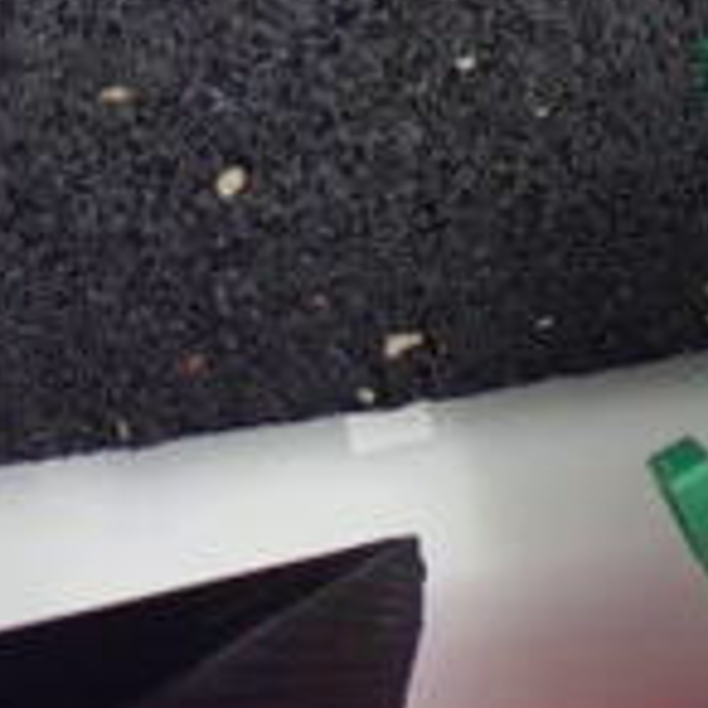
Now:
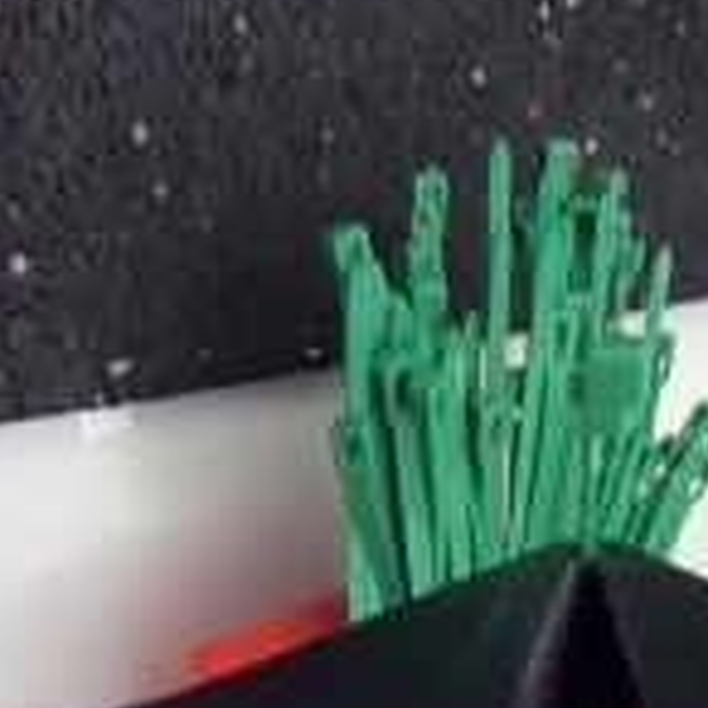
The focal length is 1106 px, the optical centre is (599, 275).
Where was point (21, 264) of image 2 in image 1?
[234, 181]
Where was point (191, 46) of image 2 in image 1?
out of view
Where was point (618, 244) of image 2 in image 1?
out of view
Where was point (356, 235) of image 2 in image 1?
out of view
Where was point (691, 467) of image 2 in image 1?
out of view
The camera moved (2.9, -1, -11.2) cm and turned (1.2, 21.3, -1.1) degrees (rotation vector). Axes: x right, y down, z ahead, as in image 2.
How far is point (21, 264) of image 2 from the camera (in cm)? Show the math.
In image 1: (234, 181)
Lens distortion: too large to triangulate
Estimated depth ≈ 24.7 cm
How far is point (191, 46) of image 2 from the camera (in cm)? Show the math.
In image 1: out of view, so can't triangulate
Estimated depth ≈ 27.5 cm
